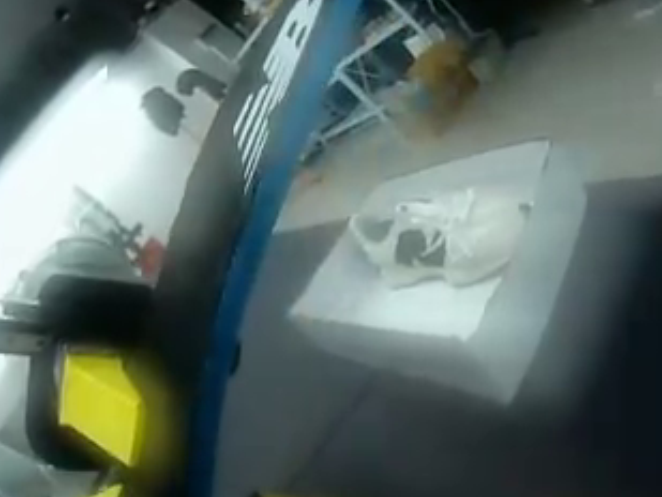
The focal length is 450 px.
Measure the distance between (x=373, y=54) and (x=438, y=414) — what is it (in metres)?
3.932

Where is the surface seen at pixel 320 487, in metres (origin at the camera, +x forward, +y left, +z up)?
(0.506, 0.000, -0.290)

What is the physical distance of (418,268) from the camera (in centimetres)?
64.9

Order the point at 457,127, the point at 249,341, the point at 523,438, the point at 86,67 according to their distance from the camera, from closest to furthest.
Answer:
the point at 523,438 → the point at 249,341 → the point at 457,127 → the point at 86,67

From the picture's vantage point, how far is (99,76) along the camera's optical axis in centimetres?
420.7

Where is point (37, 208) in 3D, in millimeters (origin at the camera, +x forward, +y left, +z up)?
(3738, 2793, 485)

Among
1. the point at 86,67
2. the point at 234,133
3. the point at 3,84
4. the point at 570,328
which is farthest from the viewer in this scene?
the point at 86,67

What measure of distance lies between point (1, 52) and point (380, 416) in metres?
4.724

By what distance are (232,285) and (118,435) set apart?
73 millimetres

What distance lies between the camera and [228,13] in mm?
4853

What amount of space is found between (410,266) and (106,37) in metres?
5.015

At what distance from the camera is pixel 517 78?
2.814 m

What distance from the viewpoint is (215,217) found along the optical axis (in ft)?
0.308

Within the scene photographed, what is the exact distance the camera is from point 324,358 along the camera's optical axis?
2.369ft

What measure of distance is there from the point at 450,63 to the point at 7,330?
349.1 centimetres

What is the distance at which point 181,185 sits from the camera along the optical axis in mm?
4467

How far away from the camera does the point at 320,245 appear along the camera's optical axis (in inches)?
43.10

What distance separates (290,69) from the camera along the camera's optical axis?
0.090 metres

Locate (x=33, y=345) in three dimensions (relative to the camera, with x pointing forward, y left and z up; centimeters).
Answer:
(17.2, 13.6, -4.3)

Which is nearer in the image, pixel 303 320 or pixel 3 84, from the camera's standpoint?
pixel 303 320

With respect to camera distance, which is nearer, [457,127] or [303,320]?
[303,320]

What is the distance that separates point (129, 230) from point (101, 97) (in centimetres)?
350.4

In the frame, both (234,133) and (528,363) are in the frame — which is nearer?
(234,133)
